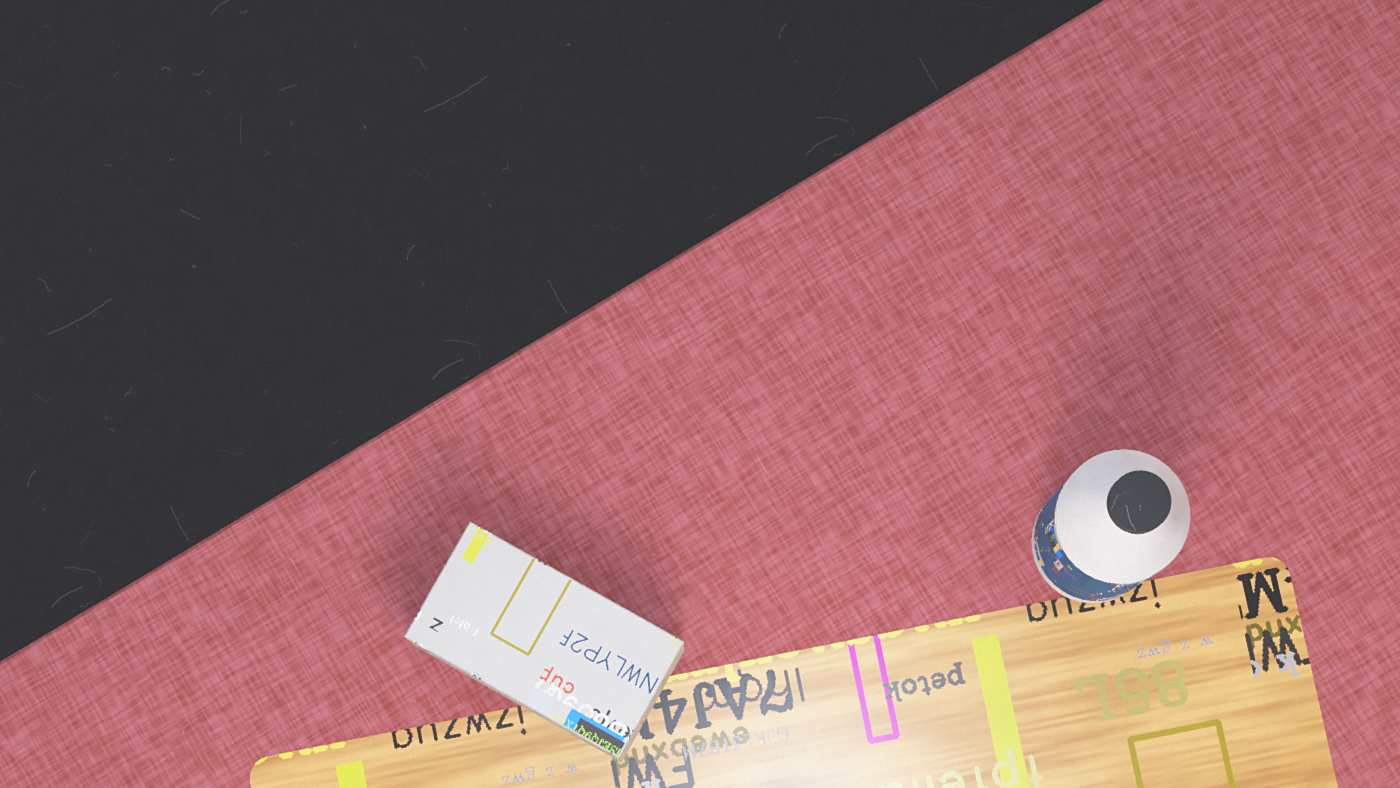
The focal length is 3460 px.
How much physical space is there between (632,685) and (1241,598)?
34.1cm

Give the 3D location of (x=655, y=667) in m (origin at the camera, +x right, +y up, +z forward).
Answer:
(-0.023, -0.142, 1.796)

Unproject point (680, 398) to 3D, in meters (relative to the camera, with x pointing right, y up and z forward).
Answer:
(-0.011, -0.002, 1.891)

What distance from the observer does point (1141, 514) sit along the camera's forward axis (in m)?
1.673

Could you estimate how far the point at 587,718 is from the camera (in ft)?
5.879

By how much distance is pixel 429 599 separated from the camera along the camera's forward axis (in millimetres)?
1801

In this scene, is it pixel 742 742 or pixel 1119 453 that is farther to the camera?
pixel 742 742

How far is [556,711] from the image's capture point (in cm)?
179.2

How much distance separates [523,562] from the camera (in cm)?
180.3

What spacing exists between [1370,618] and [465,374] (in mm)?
1133

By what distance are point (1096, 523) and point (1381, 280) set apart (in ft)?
0.958

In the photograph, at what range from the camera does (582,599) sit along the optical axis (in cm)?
180.1

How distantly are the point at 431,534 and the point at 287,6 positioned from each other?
110.9cm

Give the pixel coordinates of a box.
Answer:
[545,641]

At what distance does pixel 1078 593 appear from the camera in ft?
6.029

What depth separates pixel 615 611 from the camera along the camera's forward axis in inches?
70.86

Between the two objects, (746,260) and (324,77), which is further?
(324,77)
